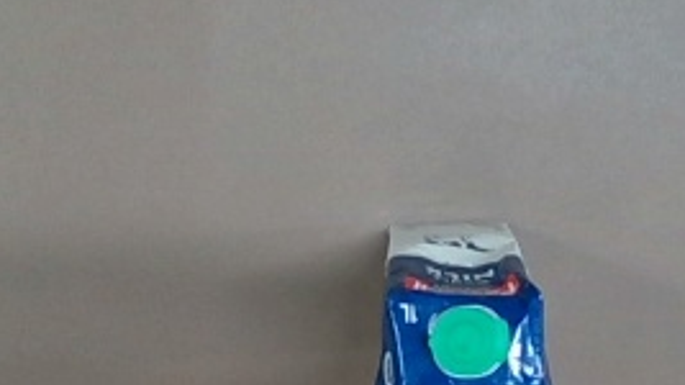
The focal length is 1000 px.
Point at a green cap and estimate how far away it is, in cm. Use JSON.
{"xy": [470, 340], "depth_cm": 46.3}
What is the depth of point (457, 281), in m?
0.488
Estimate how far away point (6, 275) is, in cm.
62.3
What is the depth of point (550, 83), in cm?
60.9
